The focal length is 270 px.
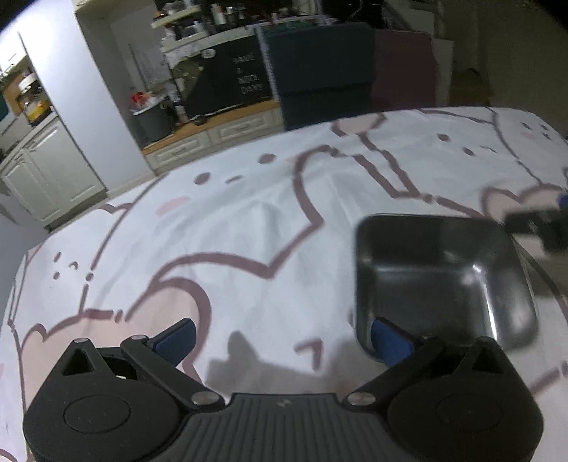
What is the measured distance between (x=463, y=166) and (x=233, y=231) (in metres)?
0.295

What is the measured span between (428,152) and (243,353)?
0.320 metres

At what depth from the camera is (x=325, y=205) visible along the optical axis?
0.264 meters

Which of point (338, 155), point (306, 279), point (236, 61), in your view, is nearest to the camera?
point (306, 279)

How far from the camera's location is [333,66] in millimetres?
766

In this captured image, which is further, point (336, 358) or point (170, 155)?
point (170, 155)

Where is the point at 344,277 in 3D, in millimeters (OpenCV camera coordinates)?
(50, 14, 215)

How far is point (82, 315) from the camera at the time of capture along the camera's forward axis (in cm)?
24.1

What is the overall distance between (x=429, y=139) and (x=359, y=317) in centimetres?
28.6

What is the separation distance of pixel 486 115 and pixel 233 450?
58.8cm

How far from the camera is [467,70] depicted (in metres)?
1.834

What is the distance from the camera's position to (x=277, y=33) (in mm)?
648

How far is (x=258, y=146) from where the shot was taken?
0.353m

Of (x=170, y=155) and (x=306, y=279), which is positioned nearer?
(x=306, y=279)

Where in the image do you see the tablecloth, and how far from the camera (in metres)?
(249, 231), 0.263 metres

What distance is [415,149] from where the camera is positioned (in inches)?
11.72

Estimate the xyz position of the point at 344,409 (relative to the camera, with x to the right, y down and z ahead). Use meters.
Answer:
(0.015, 0.036, 0.056)

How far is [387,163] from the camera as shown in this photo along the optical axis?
0.287 m
